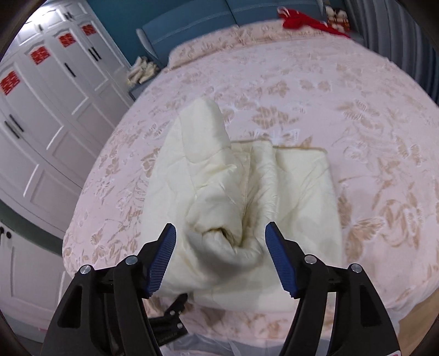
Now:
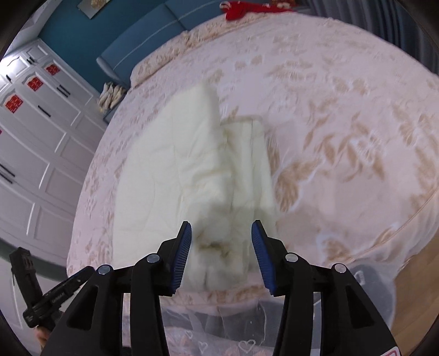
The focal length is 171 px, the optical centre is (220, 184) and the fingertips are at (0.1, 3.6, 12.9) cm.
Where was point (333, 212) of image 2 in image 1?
[382, 272]
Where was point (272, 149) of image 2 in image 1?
[346, 200]
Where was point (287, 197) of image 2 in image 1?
[354, 252]
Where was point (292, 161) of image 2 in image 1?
[361, 219]
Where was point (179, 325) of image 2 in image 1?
[210, 350]
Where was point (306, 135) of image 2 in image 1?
[374, 194]
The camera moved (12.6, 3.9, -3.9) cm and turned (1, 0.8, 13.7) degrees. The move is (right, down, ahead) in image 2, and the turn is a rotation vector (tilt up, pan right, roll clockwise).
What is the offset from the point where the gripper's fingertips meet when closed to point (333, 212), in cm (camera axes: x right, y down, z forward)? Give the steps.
Match in image 1: (382, 272)
Lens distortion: too large to triangulate
Estimated depth ~ 18.1 cm
Right of the camera ~ 14.4 cm
Down from the camera ~ 3.6 cm
From the fingertips = (right, down, depth) - fingertips = (14.4, 3.6, 18.1) - (0.1, 3.6, 12.9) = (14.3, 0.0, 5.2) cm
Between the fingers? no
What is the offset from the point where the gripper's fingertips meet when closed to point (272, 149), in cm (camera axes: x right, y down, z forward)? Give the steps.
Match in image 1: (346, 200)
Lens distortion: too large to triangulate
Estimated depth ~ 27.2 cm
Right of the camera ~ 8.6 cm
Down from the camera ~ -5.8 cm
From the fingertips = (right, down, depth) - fingertips = (8.6, -5.8, 27.2) - (0.1, 3.6, 12.9) = (8.5, -9.4, 14.3) cm
Between the fingers? no
